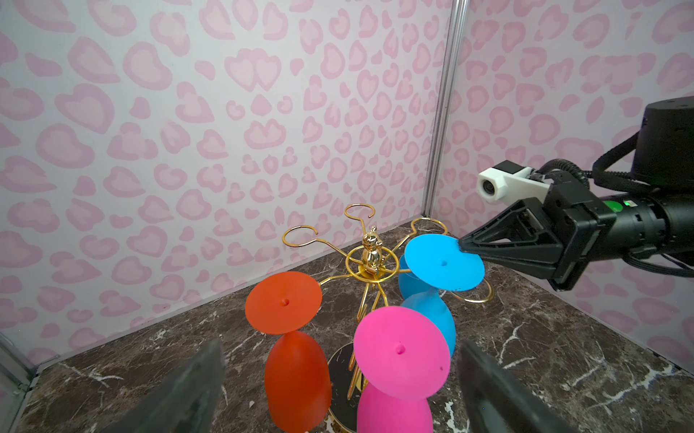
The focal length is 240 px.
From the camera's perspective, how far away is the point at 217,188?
0.583 meters

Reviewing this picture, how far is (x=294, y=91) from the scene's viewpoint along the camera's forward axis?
1.936 ft

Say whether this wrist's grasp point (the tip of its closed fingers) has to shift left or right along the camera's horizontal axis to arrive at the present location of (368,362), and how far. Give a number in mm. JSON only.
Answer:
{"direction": "right", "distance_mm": 23}

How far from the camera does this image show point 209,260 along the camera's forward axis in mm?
640

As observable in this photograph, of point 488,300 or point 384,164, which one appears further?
point 384,164

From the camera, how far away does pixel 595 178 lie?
26.3cm

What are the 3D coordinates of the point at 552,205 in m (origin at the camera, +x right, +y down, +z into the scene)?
(0.203, -0.009, 0.231)

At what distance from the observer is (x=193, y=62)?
477 mm

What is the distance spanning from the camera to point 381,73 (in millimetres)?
686

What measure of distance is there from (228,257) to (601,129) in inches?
36.93

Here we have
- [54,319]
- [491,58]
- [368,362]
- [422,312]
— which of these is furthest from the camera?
[491,58]

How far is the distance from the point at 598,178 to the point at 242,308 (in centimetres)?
68.7

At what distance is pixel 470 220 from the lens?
0.876 metres

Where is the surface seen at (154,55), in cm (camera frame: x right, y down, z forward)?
(-33.7, -27.5, 44.5)

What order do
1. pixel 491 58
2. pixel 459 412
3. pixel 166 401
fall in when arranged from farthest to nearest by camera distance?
pixel 491 58
pixel 459 412
pixel 166 401

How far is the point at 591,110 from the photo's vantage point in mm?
545

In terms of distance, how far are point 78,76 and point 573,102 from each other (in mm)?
996

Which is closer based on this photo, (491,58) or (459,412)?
(459,412)

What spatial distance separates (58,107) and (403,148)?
81.6cm

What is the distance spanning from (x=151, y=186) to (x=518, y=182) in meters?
0.649

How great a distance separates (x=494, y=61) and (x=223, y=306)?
963mm

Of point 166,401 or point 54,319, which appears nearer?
point 166,401

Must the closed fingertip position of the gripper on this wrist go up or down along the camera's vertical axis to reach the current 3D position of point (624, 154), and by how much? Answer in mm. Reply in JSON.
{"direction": "up", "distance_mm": 109}

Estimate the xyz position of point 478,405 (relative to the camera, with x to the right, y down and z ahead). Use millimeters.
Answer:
(48, 61, 83)

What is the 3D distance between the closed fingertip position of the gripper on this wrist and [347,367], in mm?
439

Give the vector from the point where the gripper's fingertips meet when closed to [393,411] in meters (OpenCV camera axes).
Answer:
(0.051, 0.122, 0.133)

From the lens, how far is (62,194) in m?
0.450
